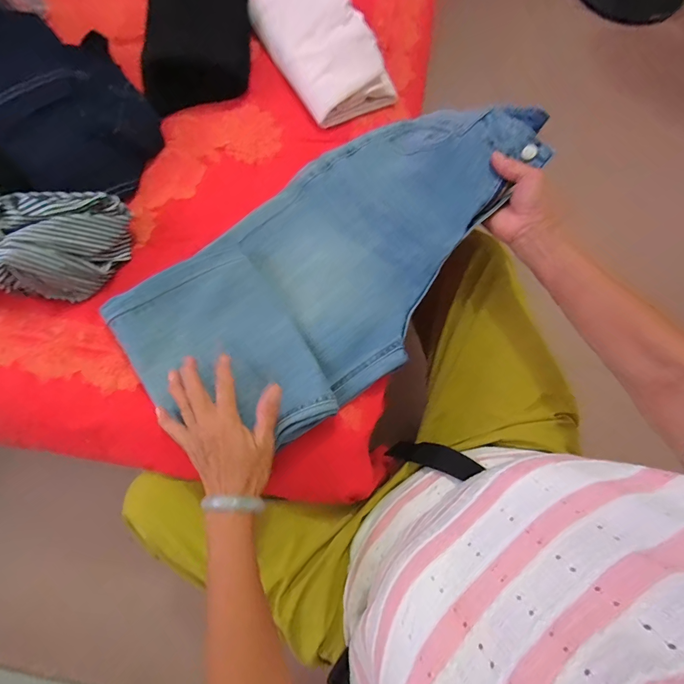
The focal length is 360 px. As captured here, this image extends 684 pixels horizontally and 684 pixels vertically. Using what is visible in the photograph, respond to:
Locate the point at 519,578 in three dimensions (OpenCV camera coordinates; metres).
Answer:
(0.104, 0.138, 0.209)

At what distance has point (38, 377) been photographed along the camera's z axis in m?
0.441

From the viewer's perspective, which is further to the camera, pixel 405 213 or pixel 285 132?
pixel 285 132

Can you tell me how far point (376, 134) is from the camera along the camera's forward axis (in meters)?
0.523

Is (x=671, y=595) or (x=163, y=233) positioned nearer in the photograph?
(x=671, y=595)

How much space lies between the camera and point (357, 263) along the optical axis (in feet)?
1.542

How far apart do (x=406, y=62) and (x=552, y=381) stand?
21.45 inches

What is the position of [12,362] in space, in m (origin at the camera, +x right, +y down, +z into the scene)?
(-0.413, 0.026, 0.447)

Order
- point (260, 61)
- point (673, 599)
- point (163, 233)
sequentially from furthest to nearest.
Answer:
point (260, 61) > point (163, 233) > point (673, 599)

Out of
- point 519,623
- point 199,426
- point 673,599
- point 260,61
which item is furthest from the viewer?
point 260,61

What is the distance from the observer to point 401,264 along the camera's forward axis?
0.459m

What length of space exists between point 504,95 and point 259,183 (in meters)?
1.531

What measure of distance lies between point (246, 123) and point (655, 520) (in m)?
0.640

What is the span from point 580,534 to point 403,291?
0.307 m

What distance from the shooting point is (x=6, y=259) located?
1.306 feet

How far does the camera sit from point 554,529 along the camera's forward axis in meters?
0.220

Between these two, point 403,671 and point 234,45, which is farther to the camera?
point 234,45

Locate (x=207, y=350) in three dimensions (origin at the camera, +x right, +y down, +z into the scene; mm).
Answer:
(-164, 10, 436)

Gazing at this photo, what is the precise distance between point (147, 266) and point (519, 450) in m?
0.543

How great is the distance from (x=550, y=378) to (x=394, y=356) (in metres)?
0.236

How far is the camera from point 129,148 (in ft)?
1.630

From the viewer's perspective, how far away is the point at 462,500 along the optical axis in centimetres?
28.5

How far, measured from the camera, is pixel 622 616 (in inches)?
6.63
